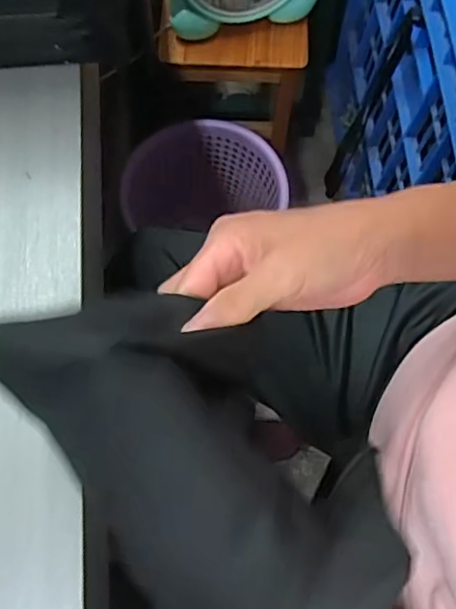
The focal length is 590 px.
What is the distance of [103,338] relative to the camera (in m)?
0.278

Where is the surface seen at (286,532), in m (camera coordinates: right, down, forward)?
(0.027, 0.113, 0.295)

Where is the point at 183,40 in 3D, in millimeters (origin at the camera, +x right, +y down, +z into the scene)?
(-72, -396, 897)

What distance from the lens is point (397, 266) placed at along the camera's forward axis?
34.3 cm

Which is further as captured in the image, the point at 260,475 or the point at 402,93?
the point at 402,93

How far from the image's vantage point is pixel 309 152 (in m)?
1.382

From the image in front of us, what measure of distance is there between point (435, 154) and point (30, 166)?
0.546 meters

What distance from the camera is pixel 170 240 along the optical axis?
57.5 centimetres

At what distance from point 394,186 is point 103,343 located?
0.798 meters

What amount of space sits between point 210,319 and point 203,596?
137 mm

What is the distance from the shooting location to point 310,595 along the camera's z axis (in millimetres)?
280

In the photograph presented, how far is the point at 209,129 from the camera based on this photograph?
1016 mm

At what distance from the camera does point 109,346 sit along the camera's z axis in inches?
10.65

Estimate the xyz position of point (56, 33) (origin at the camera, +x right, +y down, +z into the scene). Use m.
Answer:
(-0.133, -0.206, 0.445)

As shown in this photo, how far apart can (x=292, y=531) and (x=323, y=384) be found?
24.3 cm

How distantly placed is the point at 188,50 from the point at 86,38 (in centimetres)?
46.8

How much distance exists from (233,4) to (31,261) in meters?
0.614

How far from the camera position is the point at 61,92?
0.495m

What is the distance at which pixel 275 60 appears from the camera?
909 millimetres
